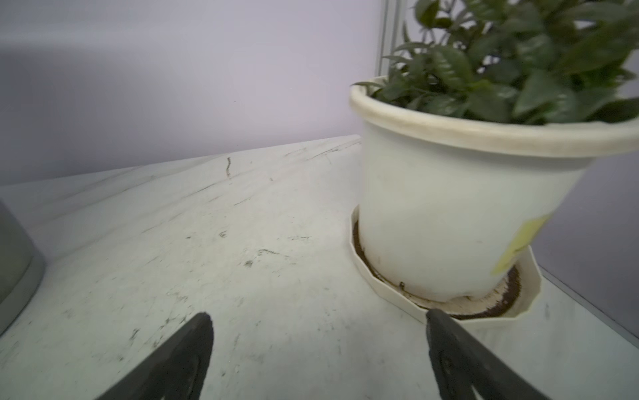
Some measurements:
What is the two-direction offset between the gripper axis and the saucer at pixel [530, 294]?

17 centimetres right; 6 centimetres down

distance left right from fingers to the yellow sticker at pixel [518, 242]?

13 centimetres right

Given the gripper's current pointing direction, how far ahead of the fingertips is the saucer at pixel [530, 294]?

6 centimetres

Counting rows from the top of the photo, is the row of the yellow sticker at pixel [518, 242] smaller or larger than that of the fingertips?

smaller

